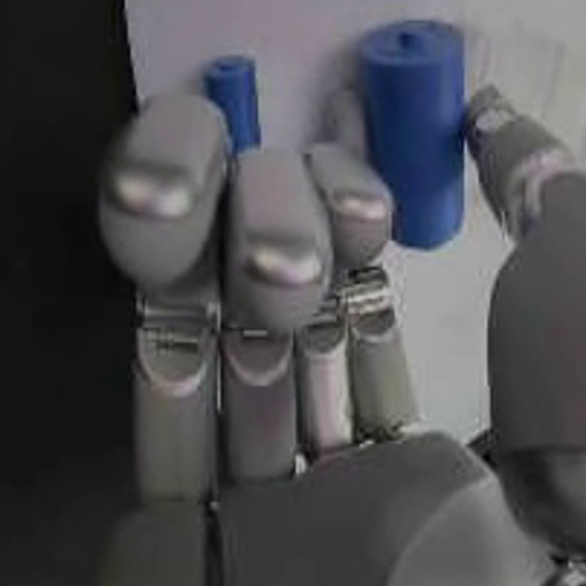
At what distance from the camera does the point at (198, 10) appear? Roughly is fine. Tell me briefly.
I'd estimate 0.10 metres.
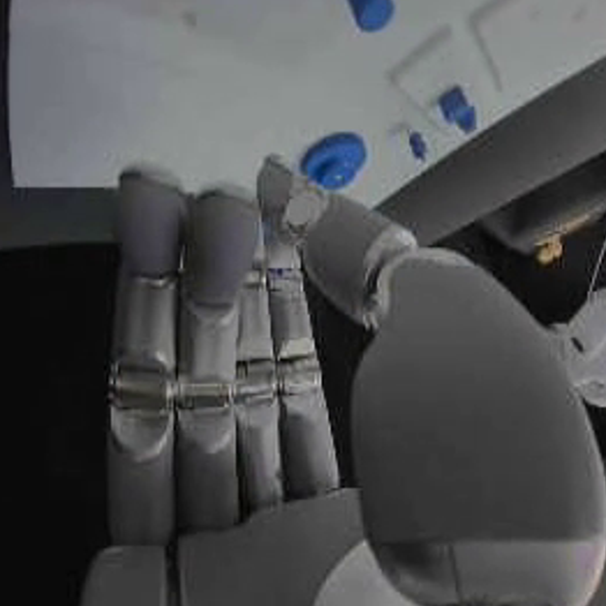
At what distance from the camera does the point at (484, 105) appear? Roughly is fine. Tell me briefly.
I'd estimate 0.25 metres.
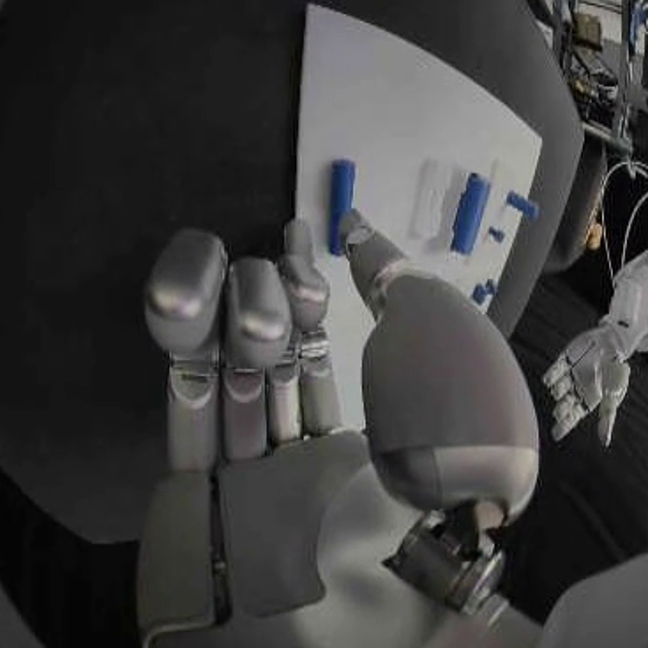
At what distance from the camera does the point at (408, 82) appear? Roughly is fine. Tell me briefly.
I'd estimate 0.12 metres.
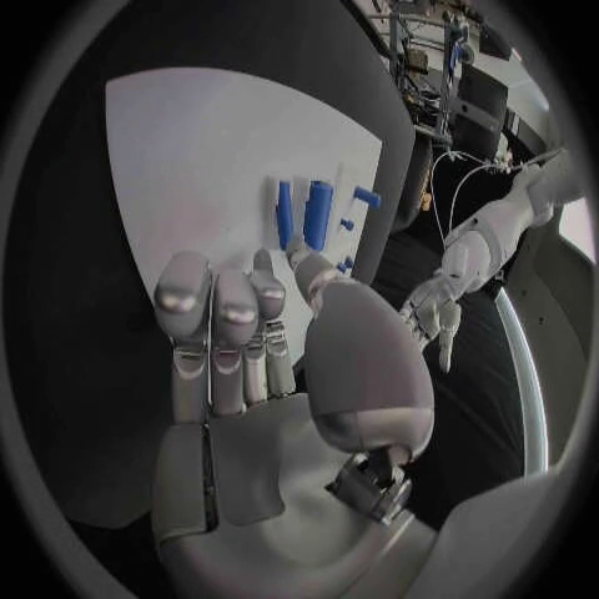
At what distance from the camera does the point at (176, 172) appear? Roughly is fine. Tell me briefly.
I'd estimate 0.08 metres.
